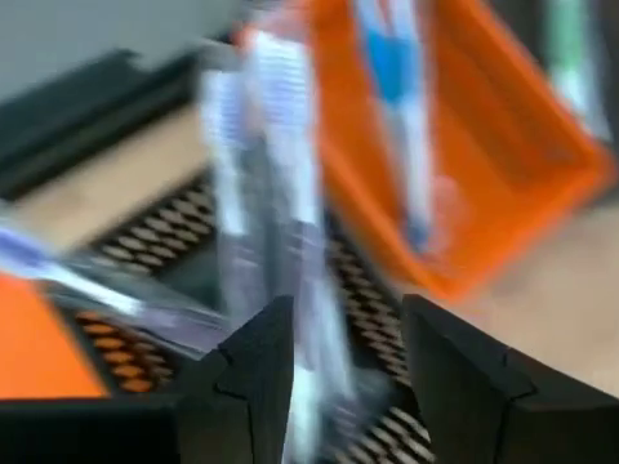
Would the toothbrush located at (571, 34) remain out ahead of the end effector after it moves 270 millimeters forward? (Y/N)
N
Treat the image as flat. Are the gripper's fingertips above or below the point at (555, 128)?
The gripper's fingertips appear below the point at (555, 128) in the image.
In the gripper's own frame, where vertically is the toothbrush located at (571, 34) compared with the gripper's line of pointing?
From the hand camera's perspective, the toothbrush located at (571, 34) is offset from the gripper centerline by 83 millimeters up.
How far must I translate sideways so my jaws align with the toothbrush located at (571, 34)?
Measured left/right from the fingertips, the toothbrush located at (571, 34) sits 140 millimeters right.
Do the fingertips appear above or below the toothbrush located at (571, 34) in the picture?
The fingertips appear below the toothbrush located at (571, 34) in the picture.
